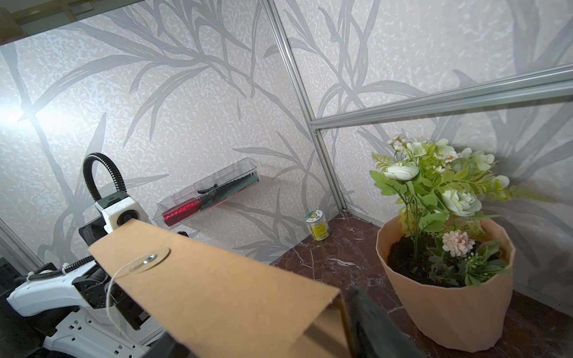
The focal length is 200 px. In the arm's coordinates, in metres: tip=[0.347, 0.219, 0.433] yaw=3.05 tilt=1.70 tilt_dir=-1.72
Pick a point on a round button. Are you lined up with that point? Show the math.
Round button: pixel (149, 259)
Going straight down, the gripper lands at: (281, 295)
Offset right in the picture ≈ -0.080 m
Offset up in the picture ≈ 0.033 m
Picture right, in the arm's axes = (cos(yaw), sin(yaw)) = (cos(3.05), sin(3.05)) = (-0.996, 0.091)
Picture up, in the arm's axes = (-sin(yaw), cos(yaw)) = (-0.091, -0.996)
Move = offset right × picture right + offset up × picture up = -0.080 × (-0.996, 0.091) + 0.033 × (-0.091, -0.996) = (0.077, -0.040) m
Goal = tip + move = (0.347, 0.219) + (0.077, -0.040) = (0.424, 0.179) m
Distance to move = √(0.077² + (-0.040)²) = 0.087 m
Lined up (within 0.02 m)? 0.087 ≥ 0.02, so no
